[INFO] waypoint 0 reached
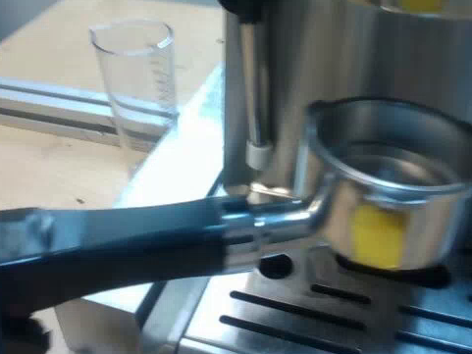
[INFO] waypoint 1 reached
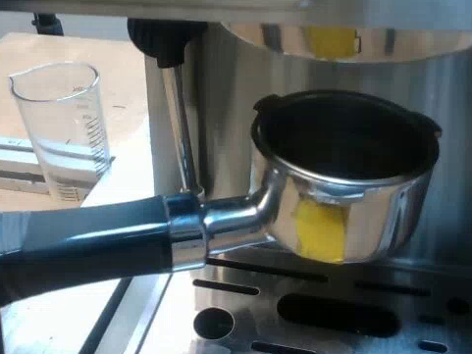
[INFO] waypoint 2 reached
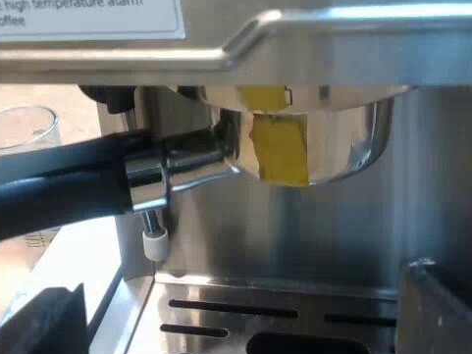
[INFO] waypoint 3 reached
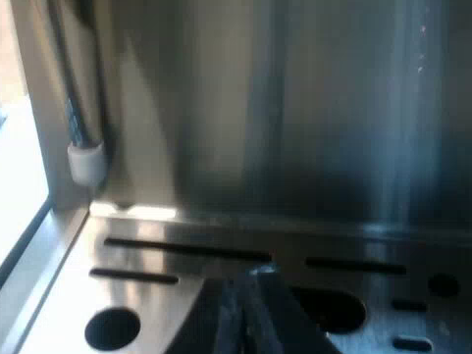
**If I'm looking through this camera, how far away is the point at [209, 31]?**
It's about 20.0 cm away.

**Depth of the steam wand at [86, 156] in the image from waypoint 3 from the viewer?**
It's roughly 22.7 cm from the lens.

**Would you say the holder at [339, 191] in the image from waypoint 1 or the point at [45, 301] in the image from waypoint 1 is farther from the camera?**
The point at [45, 301] in the image from waypoint 1 is further away.

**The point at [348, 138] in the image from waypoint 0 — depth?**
Estimated at 22.8 cm.

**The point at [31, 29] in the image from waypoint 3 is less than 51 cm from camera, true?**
Yes.

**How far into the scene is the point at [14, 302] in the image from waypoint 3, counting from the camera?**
Looks like 22.0 cm.

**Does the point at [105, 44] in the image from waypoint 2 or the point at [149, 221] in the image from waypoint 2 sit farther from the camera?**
The point at [149, 221] in the image from waypoint 2, it's more distant.

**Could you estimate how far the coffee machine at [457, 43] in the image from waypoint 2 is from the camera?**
That's 11.4 cm.

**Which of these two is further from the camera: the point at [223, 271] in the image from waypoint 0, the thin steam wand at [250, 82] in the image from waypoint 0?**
The thin steam wand at [250, 82] in the image from waypoint 0, it's more distant.

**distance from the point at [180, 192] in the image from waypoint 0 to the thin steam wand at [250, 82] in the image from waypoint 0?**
About 9.0 cm, straight-line.

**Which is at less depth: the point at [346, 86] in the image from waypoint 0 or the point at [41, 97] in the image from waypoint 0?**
The point at [346, 86] in the image from waypoint 0.

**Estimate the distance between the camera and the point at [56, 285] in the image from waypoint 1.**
Estimated at 18.6 cm.

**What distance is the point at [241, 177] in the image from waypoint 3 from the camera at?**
Its depth is about 23.3 cm.

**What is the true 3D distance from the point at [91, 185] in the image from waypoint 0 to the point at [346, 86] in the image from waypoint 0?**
Just about 23.0 cm.

